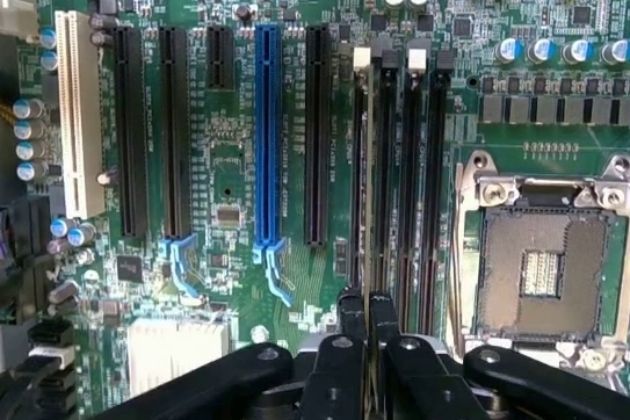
Edge to edge, how wide is the empty CPU socket at (545, 268)? No need to be exact.
Around 5 cm

